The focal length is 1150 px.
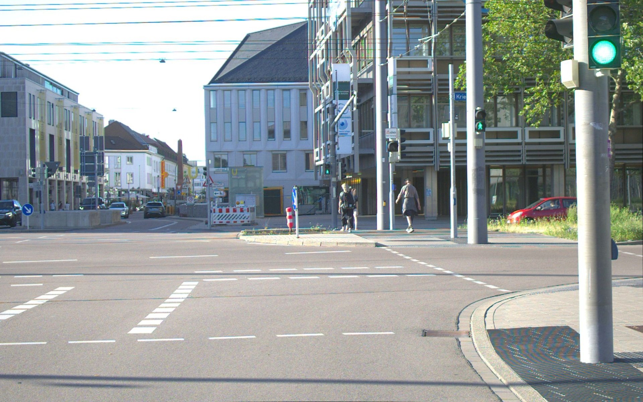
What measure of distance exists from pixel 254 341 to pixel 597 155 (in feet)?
184

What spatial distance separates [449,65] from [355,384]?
57370 mm

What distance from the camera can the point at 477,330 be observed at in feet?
40.6

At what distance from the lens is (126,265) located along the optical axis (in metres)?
22.5

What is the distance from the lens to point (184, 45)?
32346 millimetres

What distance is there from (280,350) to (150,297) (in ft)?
18.6

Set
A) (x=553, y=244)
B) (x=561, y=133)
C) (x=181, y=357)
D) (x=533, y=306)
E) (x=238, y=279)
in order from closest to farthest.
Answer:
(x=181, y=357) → (x=533, y=306) → (x=238, y=279) → (x=553, y=244) → (x=561, y=133)

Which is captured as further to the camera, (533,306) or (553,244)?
(553,244)

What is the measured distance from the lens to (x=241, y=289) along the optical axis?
1739 centimetres

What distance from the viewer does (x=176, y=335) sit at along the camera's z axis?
39.1 feet

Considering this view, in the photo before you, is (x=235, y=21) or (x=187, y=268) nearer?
(x=187, y=268)

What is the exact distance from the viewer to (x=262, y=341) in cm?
1142

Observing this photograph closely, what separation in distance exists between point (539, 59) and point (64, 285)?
42.8m

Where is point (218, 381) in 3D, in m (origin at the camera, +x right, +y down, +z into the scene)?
(-0.80, 1.46, 9.11)

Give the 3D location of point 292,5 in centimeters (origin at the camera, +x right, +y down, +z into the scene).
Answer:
(-78, -542, 3272)

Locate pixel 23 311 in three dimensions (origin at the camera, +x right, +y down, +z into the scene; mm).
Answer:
(-3700, 1426, 14366)

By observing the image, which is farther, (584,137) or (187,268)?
(584,137)

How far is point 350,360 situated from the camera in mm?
10207

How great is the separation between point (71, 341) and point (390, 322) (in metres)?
3.63

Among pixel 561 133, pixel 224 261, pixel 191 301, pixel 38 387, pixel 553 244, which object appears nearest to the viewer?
pixel 38 387

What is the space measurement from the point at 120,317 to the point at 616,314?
19.2 ft

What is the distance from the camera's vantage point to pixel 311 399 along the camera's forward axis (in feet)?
27.5

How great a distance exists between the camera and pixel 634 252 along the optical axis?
2518 centimetres
